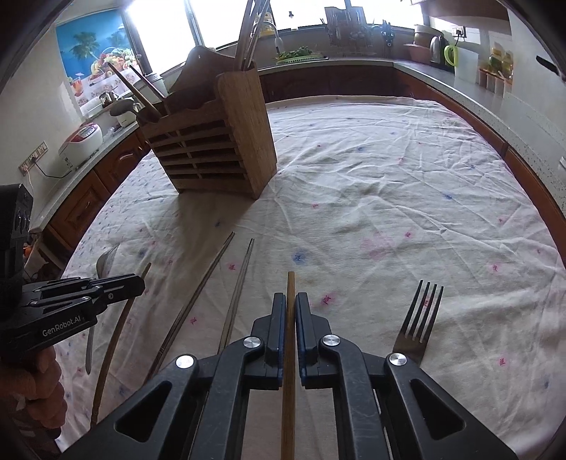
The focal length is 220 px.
point-to-point distance the round table near column 389, row 177–the surface at column 302, row 87 - 1083 mm.
the round table near column 389, row 177 depth estimate - 218 mm.
camera depth of the surface at column 432, row 174 - 210 mm.
the surface at column 464, row 317 ↔ the surface at column 284, row 170 distance - 243 mm.
range to the surface at column 302, row 87 - 972 mm.
